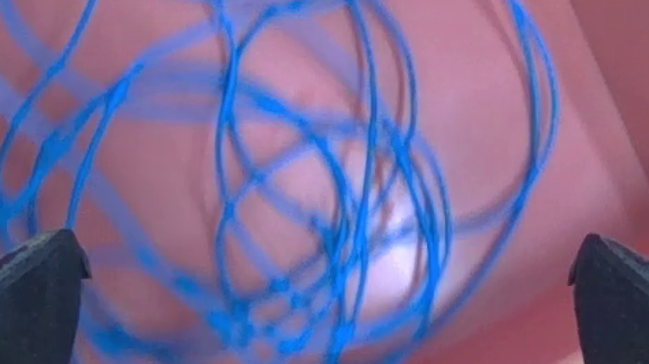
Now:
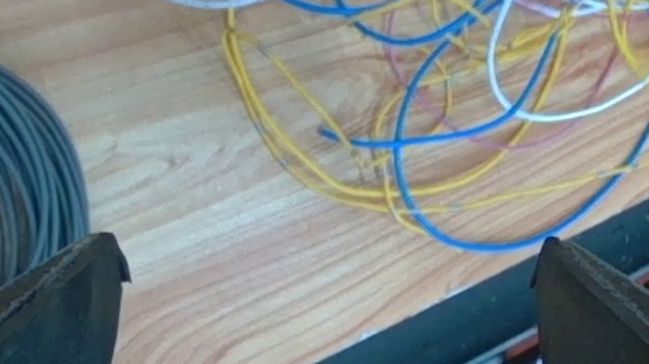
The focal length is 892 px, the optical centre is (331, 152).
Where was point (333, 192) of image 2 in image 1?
out of view
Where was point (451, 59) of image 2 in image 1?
out of view
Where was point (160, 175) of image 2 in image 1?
out of view
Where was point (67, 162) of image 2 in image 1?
out of view
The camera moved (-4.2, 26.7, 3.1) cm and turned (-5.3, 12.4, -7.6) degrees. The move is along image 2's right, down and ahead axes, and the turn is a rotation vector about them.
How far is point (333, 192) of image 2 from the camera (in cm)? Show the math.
In image 1: out of view, so can't triangulate
Depth by eye ≈ 28.7 cm
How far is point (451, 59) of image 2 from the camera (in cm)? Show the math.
In image 1: out of view, so can't triangulate
Depth by eye ≈ 30.0 cm
